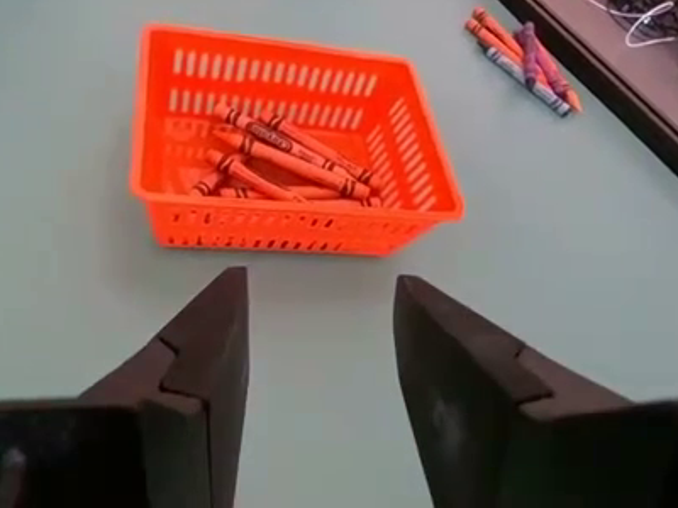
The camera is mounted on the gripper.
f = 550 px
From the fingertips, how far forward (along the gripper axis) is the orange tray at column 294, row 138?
0.21 meters.

